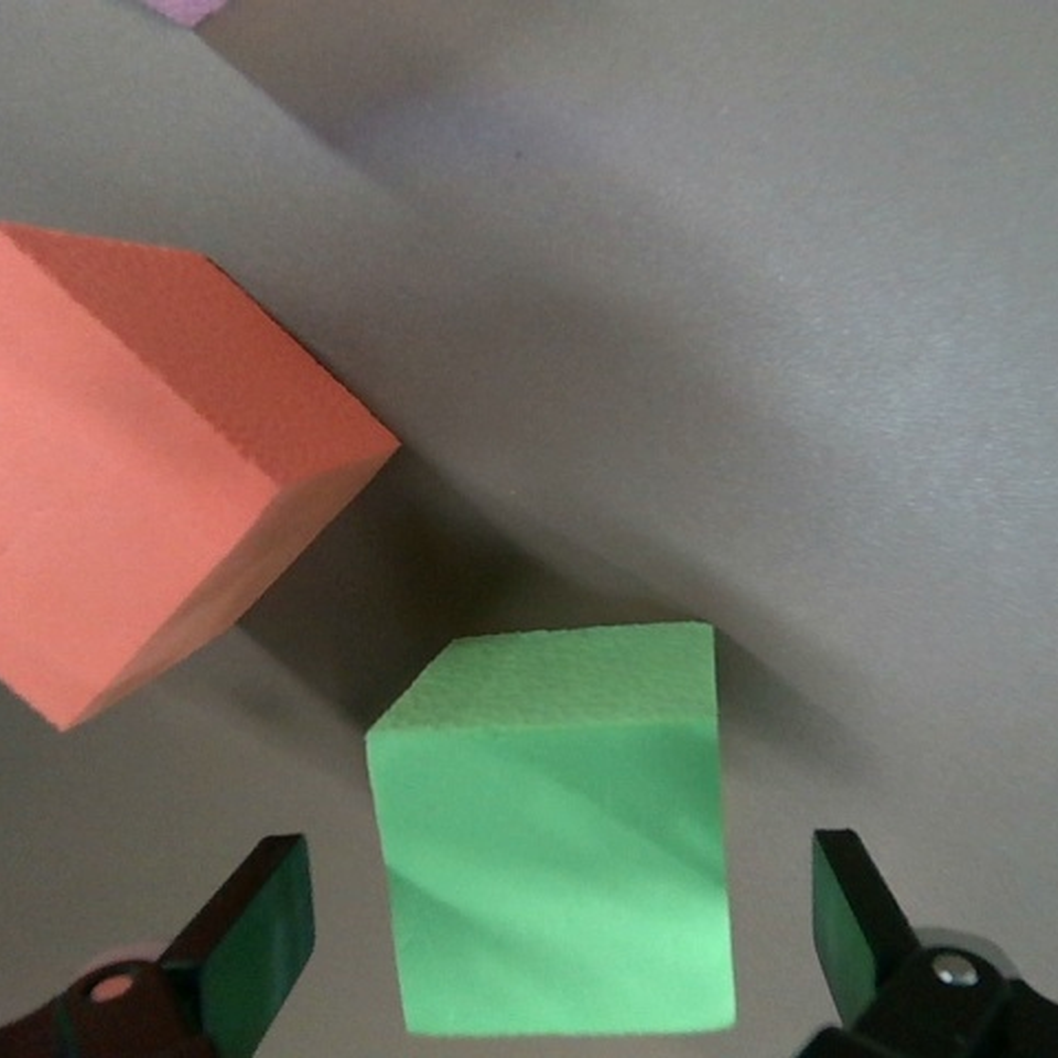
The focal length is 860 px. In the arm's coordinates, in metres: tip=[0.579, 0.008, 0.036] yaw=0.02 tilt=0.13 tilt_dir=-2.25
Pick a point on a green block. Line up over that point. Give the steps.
Green block: pixel (543, 770)
Spot straight below the gripper: (563, 843)
Gap right in the image ≈ 0.000 m
Gap up in the image ≈ 0.024 m
Image right, in the arm's axes = (cos(yaw), sin(yaw)) = (cos(0.02), sin(0.02)) = (1.000, 0.020)
Image up, in the arm's axes = (-sin(yaw), cos(yaw)) = (-0.020, 1.000)
Move = gap right × image right + gap up × image up = 0.000 × (1.000, 0.020) + 0.024 × (-0.020, 1.000) = (0.000, 0.024) m
Goal = tip + move = (0.579, 0.008) + (0.000, 0.024) = (0.579, 0.032) m
Length of the move = √(0.000² + 0.024²) = 0.024 m
Lined up already (within 0.02 m)? 0.024 ≥ 0.02, so no
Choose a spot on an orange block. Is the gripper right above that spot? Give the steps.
Orange block: pixel (133, 446)
Spot straight below the gripper: (563, 843)
Gap right in the image ≈ -0.062 m
Gap up in the image ≈ 0.079 m
Image right, in the arm's axes = (cos(yaw), sin(yaw)) = (cos(0.02), sin(0.02)) = (1.000, 0.020)
Image up, in the arm's axes = (-sin(yaw), cos(yaw)) = (-0.020, 1.000)
Move = gap right × image right + gap up × image up = -0.062 × (1.000, 0.020) + 0.079 × (-0.020, 1.000) = (-0.064, 0.078) m
Goal = tip + move = (0.579, 0.008) + (-0.064, 0.078) = (0.515, 0.086) m
Length of the move = √((-0.064)² + 0.078²) = 0.101 m
Lined up (within 0.02 m)? 0.101 ≥ 0.02, so no
